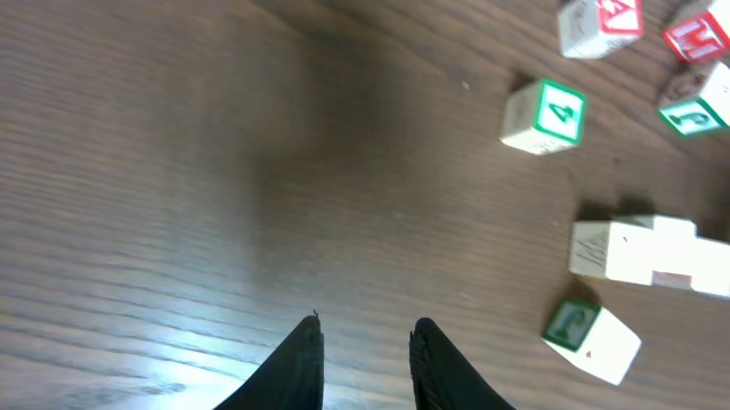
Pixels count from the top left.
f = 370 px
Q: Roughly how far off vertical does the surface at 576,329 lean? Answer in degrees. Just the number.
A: 2
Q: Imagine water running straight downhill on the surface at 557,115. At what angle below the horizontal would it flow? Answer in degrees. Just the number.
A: 1
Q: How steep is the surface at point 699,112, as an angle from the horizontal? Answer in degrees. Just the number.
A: 88
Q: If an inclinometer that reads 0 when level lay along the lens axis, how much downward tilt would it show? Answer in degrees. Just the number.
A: 76
